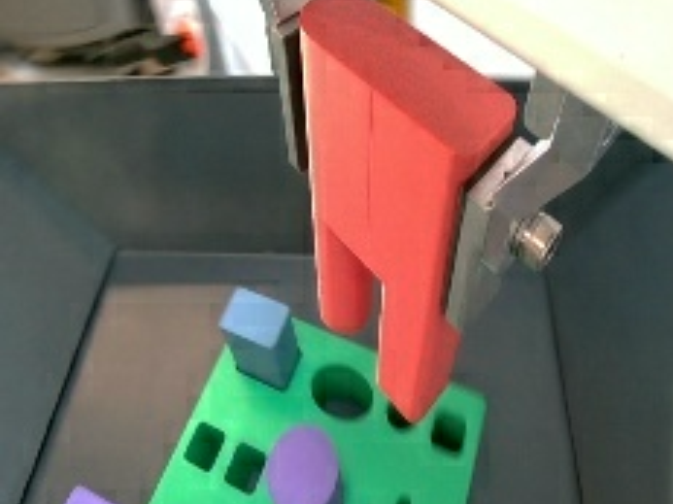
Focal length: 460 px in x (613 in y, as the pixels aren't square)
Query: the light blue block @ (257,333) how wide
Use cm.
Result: Around 6.8 centimetres
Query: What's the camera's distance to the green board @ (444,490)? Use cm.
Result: Around 34.8 centimetres
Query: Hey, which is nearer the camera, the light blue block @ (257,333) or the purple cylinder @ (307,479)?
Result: The purple cylinder
